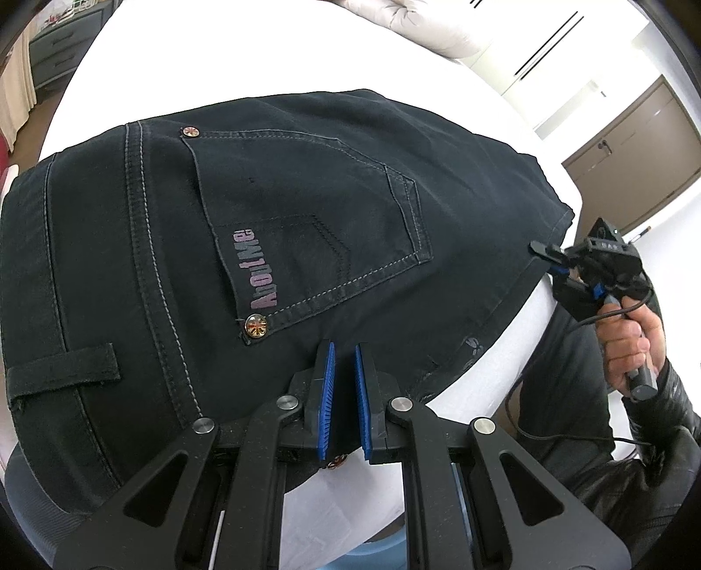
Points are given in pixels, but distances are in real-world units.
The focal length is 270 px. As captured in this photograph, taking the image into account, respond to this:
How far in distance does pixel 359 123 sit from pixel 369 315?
0.158 m

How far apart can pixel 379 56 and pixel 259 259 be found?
58.6cm

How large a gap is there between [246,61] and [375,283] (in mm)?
330

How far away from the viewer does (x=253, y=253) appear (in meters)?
0.125

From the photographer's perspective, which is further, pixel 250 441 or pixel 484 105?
pixel 484 105

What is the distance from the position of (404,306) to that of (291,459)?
0.111 m

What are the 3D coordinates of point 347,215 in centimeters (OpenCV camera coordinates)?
(0.3, -4.1, 15.8)

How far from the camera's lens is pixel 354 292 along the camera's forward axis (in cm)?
14.6

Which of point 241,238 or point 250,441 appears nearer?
point 250,441

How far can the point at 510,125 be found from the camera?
662mm

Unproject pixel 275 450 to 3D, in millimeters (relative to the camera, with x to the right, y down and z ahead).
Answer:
(-18, 46, 62)

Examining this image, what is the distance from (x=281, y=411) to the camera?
0.079 meters

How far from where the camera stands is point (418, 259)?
17.2 centimetres

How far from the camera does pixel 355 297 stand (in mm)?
145

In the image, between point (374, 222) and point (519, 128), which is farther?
point (519, 128)

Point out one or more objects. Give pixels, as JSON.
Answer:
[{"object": "white bed", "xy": [262, 52]}, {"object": "brown cabinet", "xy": [635, 148]}, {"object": "grey nightstand", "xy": [57, 48]}]

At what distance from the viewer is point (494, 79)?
4.636 feet

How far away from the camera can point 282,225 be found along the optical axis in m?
0.137
